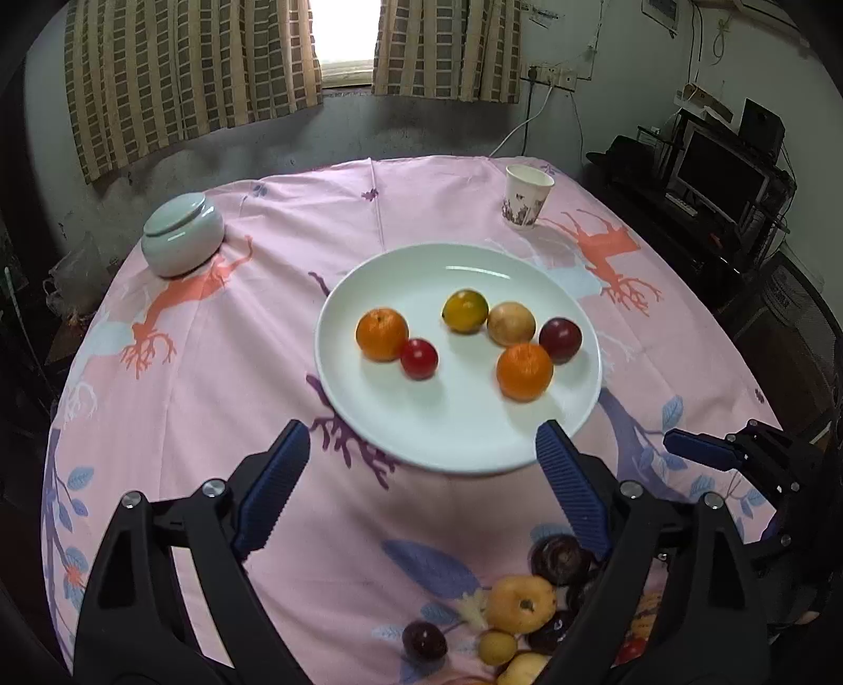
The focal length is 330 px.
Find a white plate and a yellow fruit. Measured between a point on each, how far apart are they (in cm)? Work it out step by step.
White plate: pixel (452, 422), depth: about 24.6 cm
Yellow fruit: pixel (467, 307), depth: about 28.8 cm
Offset across the image: about 9.4 cm
Depth offset = 28.8 - 24.6 = 4.2 cm
Straight-line distance = sqrt(offset across the image^2 + depth offset^2) = sqrt(9.4^2 + 4.2^2) = 10.3 cm
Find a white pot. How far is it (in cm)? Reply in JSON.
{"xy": [185, 229], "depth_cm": 33.3}
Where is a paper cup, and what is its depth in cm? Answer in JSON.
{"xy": [528, 186], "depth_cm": 38.7}
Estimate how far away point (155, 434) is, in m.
0.215
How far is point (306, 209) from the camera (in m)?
0.456
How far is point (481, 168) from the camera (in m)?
0.575
